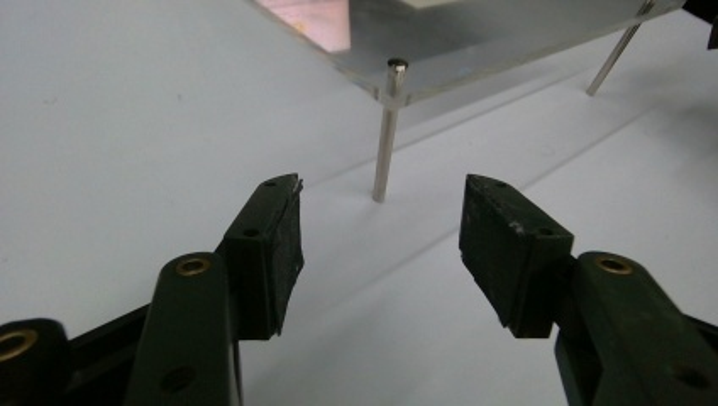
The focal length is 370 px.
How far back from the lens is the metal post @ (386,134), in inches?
5.9 inches

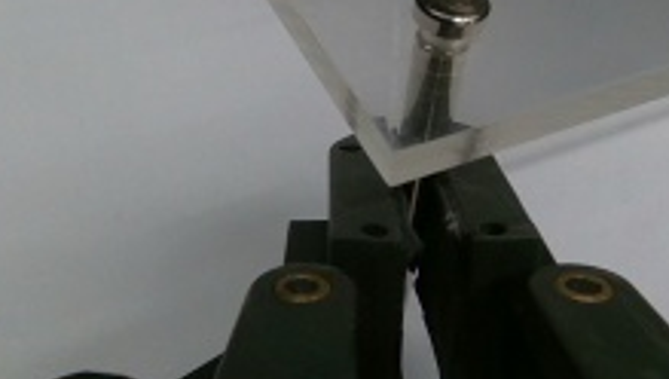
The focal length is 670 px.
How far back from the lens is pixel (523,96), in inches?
6.2 inches

